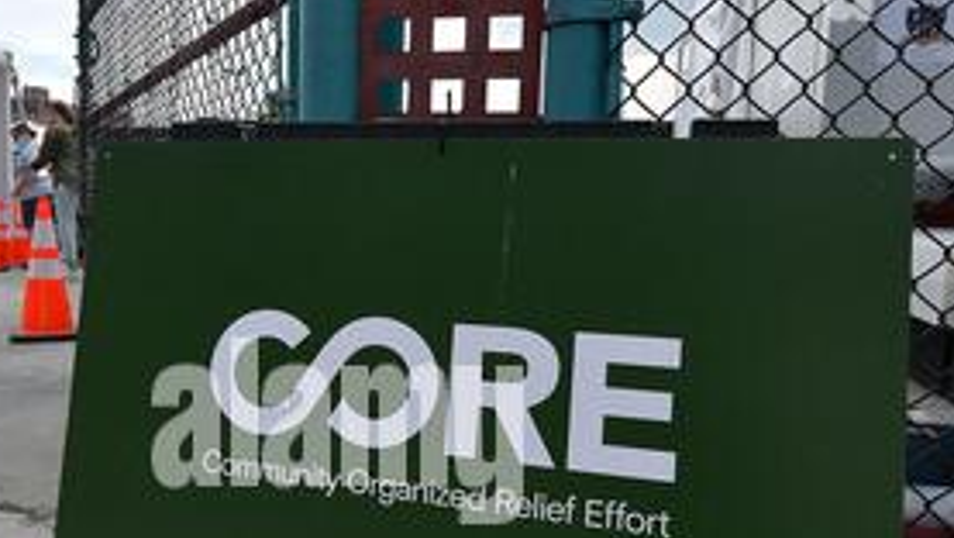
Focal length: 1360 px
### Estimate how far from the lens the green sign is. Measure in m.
1.71 metres.

